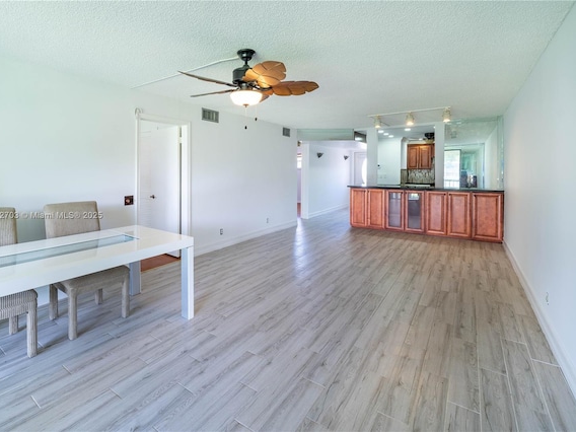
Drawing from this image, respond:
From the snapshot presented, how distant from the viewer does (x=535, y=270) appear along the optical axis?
2.81 m

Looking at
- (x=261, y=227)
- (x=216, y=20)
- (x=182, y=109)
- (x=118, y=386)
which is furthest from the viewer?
(x=261, y=227)

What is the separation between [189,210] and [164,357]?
2874mm

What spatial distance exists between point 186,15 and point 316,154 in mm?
6818

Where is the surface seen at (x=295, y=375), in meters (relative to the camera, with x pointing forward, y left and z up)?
(1.92, -0.05, -1.05)

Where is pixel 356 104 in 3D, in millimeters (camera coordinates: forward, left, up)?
(4642, -1104, 1783)

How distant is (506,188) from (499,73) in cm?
252

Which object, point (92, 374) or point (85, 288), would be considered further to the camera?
point (85, 288)

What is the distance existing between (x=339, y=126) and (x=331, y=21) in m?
4.69

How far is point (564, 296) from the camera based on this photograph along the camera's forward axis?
2.00m

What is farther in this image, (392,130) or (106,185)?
(392,130)

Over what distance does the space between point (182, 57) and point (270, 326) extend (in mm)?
2668

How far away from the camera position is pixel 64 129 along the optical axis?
10.7ft

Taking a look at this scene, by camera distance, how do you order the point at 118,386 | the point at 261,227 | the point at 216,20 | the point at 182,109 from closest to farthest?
1. the point at 118,386
2. the point at 216,20
3. the point at 182,109
4. the point at 261,227

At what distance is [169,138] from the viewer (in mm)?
4831

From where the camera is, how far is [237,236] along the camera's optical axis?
223 inches

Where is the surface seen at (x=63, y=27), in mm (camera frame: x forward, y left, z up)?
(2330, 1747, 1467)

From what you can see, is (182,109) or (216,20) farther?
(182,109)

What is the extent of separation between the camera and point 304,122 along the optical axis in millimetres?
6182

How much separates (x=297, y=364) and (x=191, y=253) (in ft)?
4.43

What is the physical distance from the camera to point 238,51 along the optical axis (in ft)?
8.71

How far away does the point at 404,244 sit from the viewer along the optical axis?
5396 mm

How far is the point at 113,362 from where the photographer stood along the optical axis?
2.09 m
